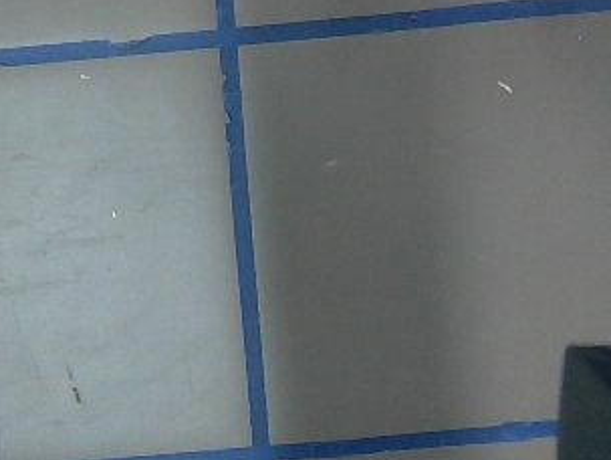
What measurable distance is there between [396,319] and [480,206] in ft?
0.259

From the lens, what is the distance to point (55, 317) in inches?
20.81

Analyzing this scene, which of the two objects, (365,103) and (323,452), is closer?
(365,103)

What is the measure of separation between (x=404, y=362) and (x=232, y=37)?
0.680 feet

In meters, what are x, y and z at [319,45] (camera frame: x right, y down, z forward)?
(0.008, -0.099, 0.506)

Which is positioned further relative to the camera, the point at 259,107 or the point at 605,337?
the point at 605,337

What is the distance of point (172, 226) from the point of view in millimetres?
522

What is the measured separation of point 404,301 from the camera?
544mm

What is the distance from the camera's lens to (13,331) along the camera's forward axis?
1.733 feet

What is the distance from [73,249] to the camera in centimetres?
52.0

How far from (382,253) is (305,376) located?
0.273 ft

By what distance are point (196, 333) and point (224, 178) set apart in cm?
9.1

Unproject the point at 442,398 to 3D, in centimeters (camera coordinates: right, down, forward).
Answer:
(7.7, 9.5, 56.0)

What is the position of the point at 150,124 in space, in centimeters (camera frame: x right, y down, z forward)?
(-8.5, -5.8, 50.8)

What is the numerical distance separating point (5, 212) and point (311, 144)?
174 mm

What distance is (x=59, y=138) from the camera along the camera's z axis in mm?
505

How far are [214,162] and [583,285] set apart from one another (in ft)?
0.714

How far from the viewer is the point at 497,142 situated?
0.528 m

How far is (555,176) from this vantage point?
0.535 metres

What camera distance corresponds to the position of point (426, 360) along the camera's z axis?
1.817 feet
